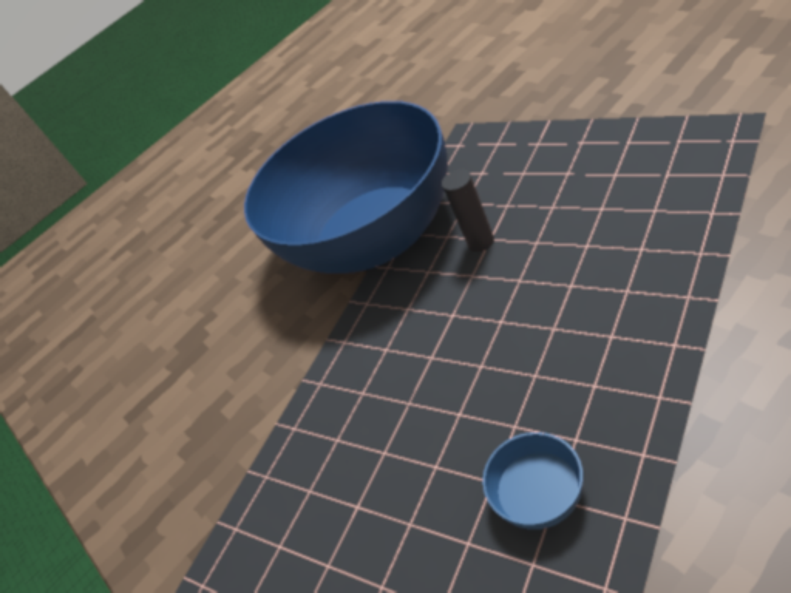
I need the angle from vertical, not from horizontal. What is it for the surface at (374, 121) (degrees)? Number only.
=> 10
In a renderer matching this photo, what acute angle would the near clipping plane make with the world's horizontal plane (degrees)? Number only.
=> 48
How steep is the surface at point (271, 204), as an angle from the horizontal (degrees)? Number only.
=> 73
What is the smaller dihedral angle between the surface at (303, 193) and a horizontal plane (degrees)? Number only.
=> 57
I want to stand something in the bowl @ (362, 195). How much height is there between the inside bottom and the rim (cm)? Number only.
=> 6.6
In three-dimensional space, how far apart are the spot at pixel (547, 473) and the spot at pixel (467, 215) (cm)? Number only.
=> 20.1
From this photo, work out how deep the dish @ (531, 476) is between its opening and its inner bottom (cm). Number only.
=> 1.4
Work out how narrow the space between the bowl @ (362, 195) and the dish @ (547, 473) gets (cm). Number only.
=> 18.0
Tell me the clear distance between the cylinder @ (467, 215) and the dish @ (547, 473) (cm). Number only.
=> 17.9
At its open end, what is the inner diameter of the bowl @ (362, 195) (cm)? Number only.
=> 16.6
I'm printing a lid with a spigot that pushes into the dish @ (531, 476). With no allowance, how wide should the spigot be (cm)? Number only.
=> 5.2
